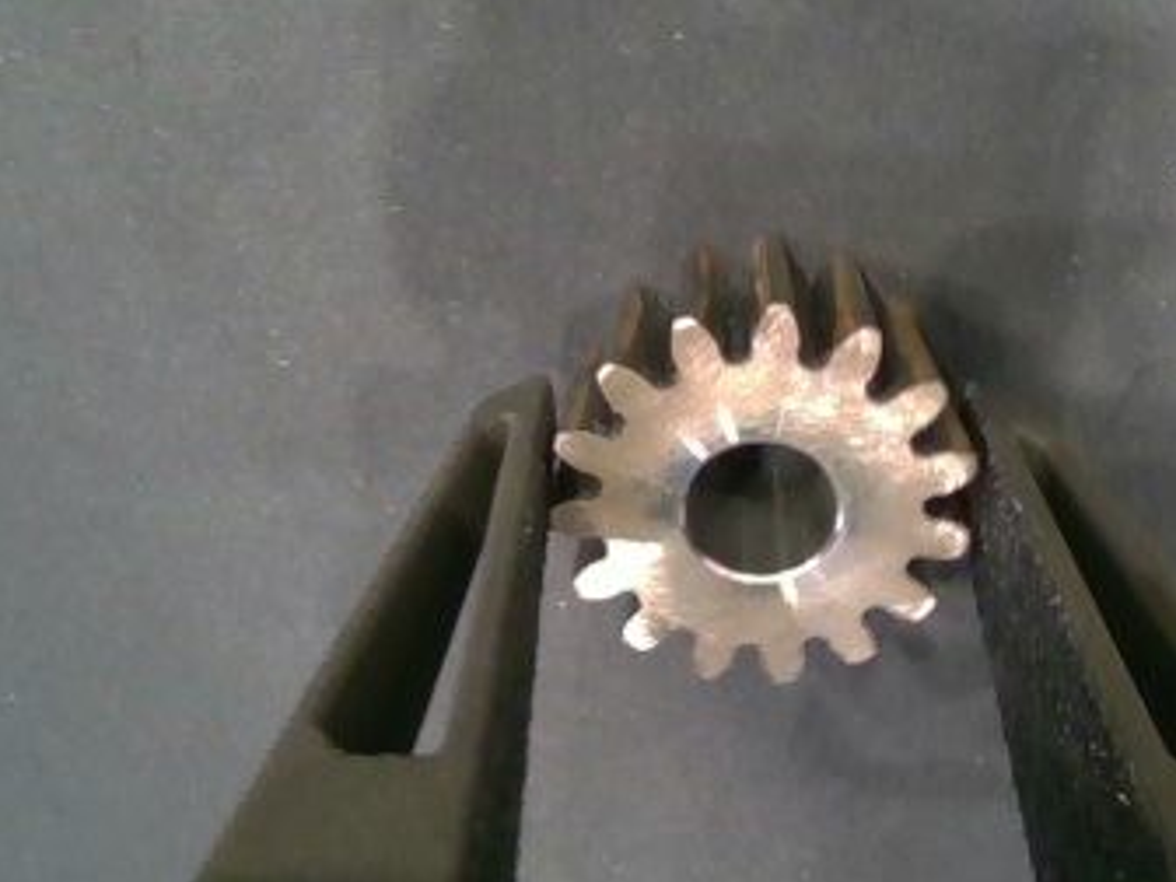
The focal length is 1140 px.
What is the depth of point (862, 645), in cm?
12.5
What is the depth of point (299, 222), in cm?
13.1
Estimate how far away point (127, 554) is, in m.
0.152
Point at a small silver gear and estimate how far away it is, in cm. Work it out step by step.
Position in the image: (684, 421)
Endpoints: (685, 630), (866, 291)
Apparent span = sqrt((866 - 685)**2 + (630 - 291)**2) = 384 px
Real span ~ 4.1 cm
Depth = focal length * real span / apparent span = 1140 * 4.1 / 384 = 12.2 cm
